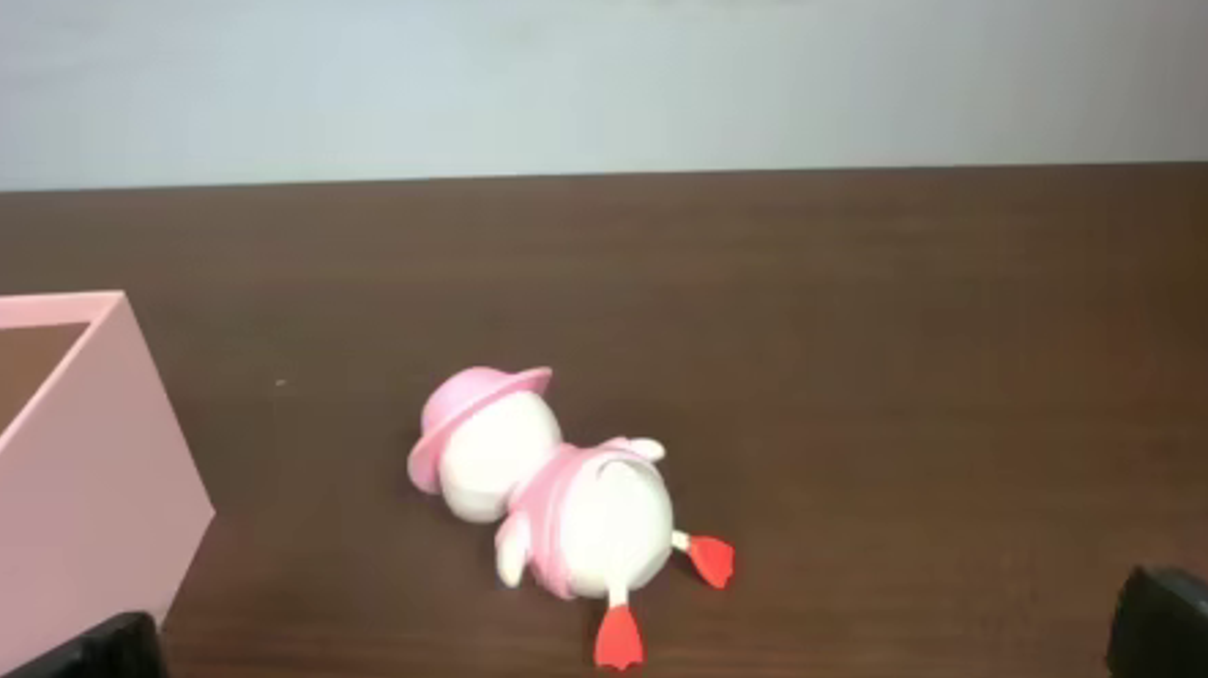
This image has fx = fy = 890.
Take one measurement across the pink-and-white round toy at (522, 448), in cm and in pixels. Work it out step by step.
True size ≈ 10.3 cm
Edges: (456, 376), (644, 582)
Size in pixels = √((644 − 456)² + (582 − 376)²) = 279 px
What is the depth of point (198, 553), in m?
0.341
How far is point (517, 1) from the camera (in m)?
0.560
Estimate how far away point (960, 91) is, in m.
0.576
